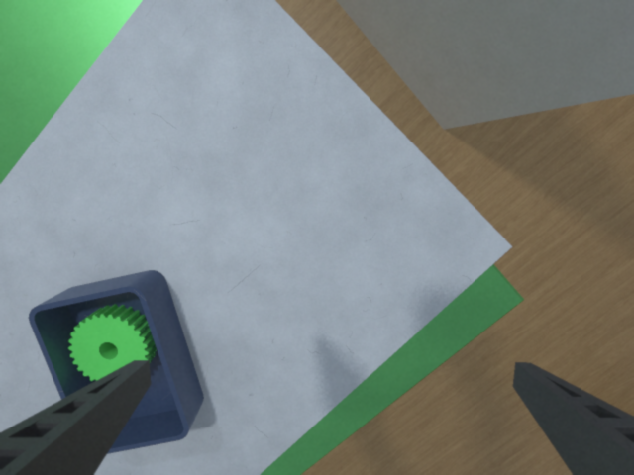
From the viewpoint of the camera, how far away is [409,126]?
1104mm

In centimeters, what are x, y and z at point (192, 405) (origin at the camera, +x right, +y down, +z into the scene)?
(-9.2, 12.4, 28.5)

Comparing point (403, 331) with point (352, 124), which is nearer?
point (352, 124)

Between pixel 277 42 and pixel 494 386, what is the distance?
1358mm

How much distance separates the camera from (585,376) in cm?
127.3

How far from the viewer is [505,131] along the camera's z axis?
1.105 m

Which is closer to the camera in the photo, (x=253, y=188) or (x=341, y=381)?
(x=253, y=188)

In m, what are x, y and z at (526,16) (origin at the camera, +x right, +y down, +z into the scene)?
(0.263, -0.278, 0.483)

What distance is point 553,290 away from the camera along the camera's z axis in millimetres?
1209

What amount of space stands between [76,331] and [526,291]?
1257mm

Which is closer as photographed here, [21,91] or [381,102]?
[21,91]

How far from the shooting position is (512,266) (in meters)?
1.193

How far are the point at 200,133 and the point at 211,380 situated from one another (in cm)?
18.9

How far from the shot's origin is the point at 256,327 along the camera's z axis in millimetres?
294

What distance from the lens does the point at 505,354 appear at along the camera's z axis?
1258 millimetres

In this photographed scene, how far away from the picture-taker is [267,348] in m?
0.298

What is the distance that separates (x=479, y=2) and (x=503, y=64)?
0.362 ft
